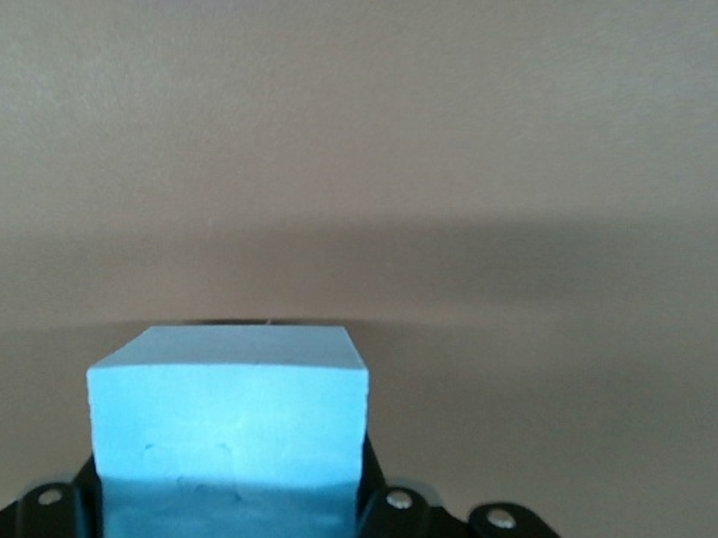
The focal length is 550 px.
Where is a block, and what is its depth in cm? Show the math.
Position in the image: (227, 428)
Edge pixels: (95, 454), (361, 454)
Span in the image = 361 - 95 = 266 px
True span ~ 5.9 cm
Distance = focal length * true span / span in the image = 550 * 5.9 / 266 = 12.2 cm
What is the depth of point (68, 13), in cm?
18.2
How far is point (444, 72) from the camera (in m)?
0.182
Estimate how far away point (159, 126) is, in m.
0.187
